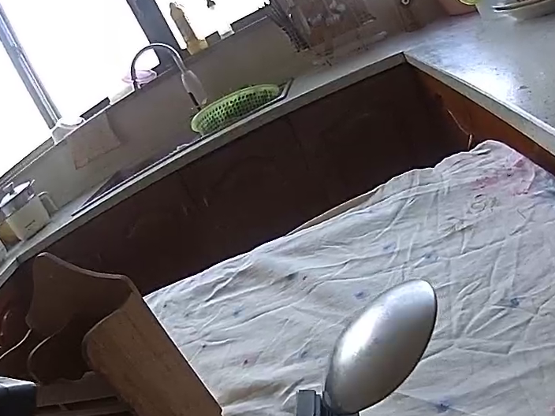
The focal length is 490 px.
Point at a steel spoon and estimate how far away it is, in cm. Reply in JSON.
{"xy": [384, 350], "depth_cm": 10.6}
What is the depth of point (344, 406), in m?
0.108
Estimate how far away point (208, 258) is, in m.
1.467
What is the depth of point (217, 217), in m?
1.401
